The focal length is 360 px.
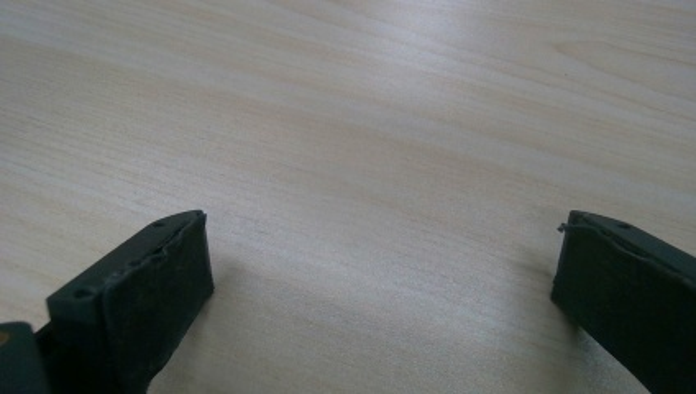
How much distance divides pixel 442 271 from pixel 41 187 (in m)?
0.127

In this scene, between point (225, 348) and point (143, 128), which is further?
point (143, 128)

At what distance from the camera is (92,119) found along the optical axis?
12.4 centimetres

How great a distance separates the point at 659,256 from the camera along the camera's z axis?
6.1 cm

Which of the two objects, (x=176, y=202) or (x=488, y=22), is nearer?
(x=176, y=202)

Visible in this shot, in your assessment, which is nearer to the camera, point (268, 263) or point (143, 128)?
point (268, 263)

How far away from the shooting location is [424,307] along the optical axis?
9.7 centimetres

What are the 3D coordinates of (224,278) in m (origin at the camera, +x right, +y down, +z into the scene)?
(-0.035, 0.023, 0.100)

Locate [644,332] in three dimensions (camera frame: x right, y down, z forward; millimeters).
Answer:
(53, 24, 63)

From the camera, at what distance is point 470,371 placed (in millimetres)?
90

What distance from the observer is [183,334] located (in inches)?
2.90

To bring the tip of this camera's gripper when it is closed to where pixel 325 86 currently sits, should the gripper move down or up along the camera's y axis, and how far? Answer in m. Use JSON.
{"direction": "up", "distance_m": 0.047}

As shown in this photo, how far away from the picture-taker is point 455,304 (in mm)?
97

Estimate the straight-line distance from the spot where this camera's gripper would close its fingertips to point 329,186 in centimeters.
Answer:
1.8

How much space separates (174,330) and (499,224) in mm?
91

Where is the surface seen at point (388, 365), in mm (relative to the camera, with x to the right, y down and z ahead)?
(10, 43, 90)

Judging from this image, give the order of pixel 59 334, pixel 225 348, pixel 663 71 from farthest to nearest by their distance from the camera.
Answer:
pixel 663 71 → pixel 225 348 → pixel 59 334

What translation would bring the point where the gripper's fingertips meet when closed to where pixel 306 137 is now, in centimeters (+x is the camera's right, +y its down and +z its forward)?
(-2.3, -2.7, 0.9)

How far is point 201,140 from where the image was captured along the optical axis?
4.76 inches

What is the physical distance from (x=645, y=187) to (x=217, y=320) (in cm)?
13.7

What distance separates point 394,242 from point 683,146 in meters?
0.106

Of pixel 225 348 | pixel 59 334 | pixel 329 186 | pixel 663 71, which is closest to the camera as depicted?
pixel 59 334

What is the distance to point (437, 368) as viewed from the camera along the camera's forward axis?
90 millimetres

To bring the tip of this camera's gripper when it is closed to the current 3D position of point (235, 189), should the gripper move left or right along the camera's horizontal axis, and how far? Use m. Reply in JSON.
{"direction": "left", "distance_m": 0.044}

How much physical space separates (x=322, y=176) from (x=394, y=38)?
0.070 metres

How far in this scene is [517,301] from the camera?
98mm

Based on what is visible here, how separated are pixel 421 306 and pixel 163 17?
0.152 meters
